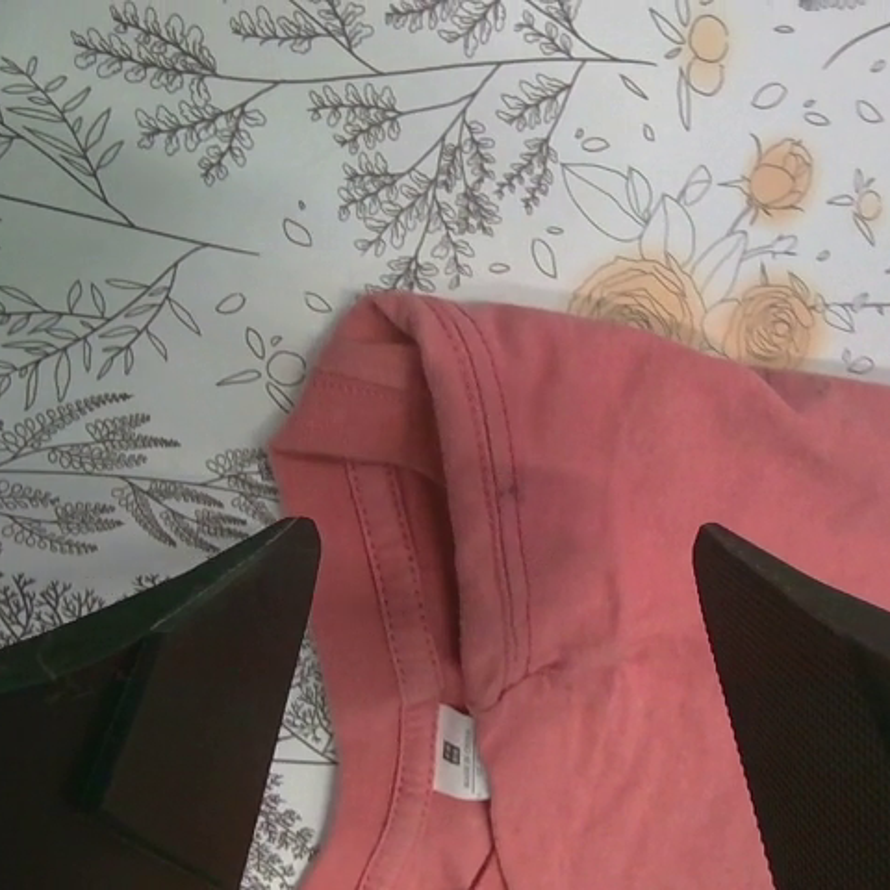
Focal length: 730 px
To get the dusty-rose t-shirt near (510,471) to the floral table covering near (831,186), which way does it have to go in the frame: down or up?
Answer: Up.
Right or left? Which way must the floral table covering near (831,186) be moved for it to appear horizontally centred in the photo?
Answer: Left.
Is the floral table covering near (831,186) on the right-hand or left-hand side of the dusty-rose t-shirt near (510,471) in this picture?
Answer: Right.
